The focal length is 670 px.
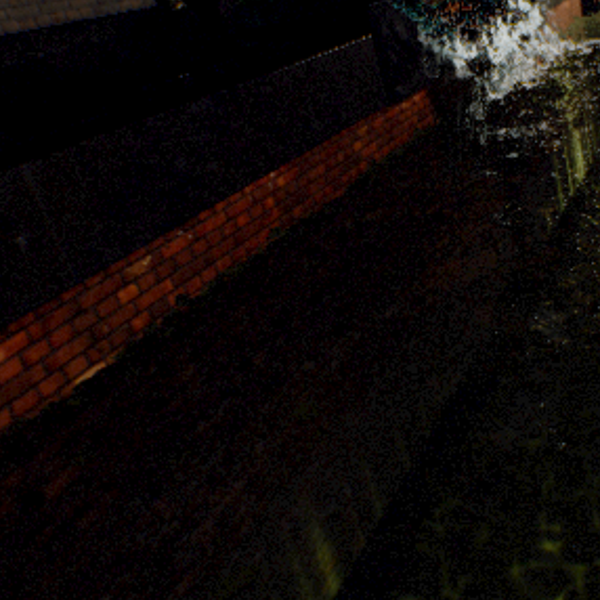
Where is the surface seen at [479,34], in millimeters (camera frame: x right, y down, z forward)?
(2531, -3762, 8831)

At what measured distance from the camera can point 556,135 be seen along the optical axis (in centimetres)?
1153

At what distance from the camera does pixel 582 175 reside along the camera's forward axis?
13.0 meters

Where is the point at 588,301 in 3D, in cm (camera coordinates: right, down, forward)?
(450, 1, 979)

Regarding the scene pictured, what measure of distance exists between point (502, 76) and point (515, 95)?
66cm

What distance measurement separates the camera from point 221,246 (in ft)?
16.1

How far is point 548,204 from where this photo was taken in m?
11.1

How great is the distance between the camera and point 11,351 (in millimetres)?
3808

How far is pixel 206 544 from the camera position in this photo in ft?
16.1

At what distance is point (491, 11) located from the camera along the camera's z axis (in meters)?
8.67

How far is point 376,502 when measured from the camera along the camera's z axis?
261 inches

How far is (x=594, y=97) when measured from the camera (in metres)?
14.0

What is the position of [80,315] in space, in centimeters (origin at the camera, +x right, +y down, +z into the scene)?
(-115, 5, 409)
